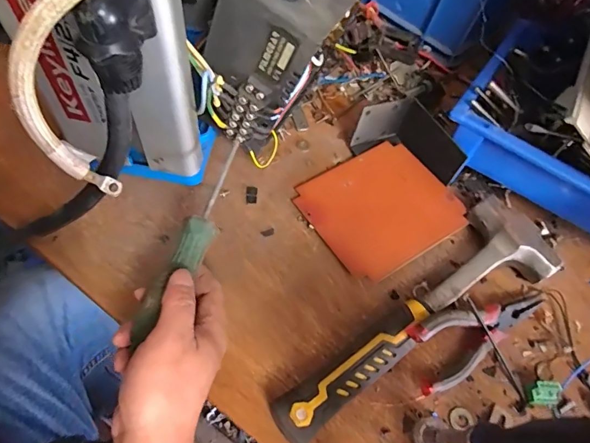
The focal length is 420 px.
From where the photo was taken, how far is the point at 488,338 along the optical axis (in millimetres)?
361

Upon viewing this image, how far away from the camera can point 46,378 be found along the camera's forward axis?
0.463 metres

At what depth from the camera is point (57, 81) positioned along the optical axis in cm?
31.2

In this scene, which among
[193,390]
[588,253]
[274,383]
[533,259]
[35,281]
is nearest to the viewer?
[193,390]

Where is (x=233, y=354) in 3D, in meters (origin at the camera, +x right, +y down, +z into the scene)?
(-0.050, 0.107, 0.336)

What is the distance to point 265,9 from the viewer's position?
0.302m

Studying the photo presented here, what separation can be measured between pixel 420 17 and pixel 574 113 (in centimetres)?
29.1

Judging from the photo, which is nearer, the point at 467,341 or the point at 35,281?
the point at 467,341

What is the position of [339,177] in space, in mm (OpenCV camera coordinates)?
(46, -47, 439)

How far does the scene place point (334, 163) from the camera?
0.456 metres

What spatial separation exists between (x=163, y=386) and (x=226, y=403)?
3.87 inches

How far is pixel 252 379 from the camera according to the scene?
32.9 cm

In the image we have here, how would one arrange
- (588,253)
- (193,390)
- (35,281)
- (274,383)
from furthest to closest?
(35,281), (588,253), (274,383), (193,390)

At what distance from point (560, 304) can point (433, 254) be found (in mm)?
127

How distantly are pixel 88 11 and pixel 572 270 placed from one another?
466 millimetres

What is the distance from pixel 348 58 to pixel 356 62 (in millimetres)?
11

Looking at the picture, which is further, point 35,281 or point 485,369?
point 35,281

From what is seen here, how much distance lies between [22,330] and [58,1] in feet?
1.377

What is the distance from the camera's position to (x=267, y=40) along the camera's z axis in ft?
1.047

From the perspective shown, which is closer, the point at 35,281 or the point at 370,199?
the point at 370,199

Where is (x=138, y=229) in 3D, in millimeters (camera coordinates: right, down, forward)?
(-149, 7, 392)

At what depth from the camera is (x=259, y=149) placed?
1.455ft

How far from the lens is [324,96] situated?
50.3 cm
